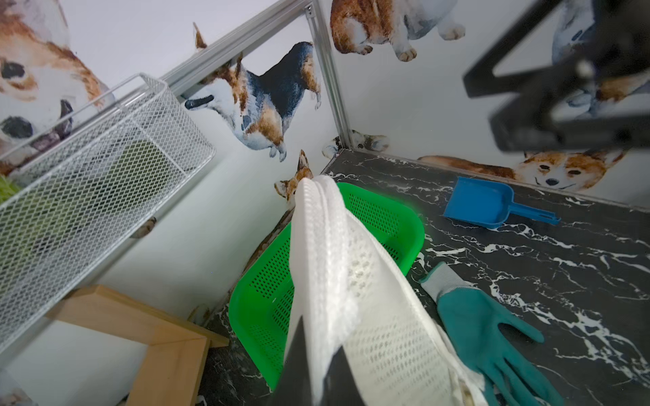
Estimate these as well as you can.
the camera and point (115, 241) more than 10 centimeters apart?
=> Yes
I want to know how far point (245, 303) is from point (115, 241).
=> 26.2 centimeters
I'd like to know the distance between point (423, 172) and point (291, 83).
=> 42.4 centimeters
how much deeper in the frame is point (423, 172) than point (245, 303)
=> 16.3 centimeters
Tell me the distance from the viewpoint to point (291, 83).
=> 59.6 centimeters
